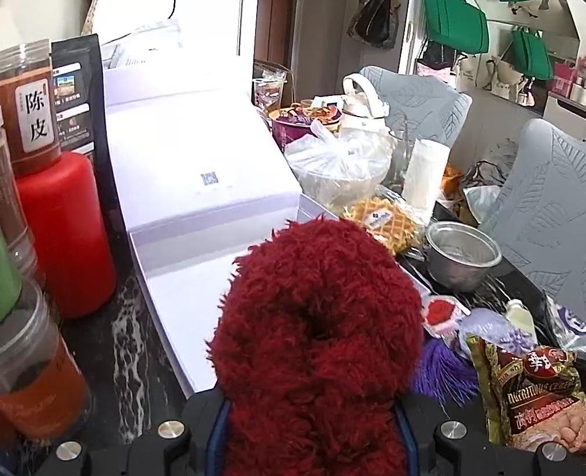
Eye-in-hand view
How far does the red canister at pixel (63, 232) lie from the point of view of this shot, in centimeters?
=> 27
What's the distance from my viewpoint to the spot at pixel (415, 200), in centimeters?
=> 51
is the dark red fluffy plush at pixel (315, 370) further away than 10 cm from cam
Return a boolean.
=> false
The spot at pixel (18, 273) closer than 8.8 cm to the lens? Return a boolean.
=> false
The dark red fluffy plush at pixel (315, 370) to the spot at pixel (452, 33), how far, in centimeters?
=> 207
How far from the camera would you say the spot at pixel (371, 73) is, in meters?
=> 0.97
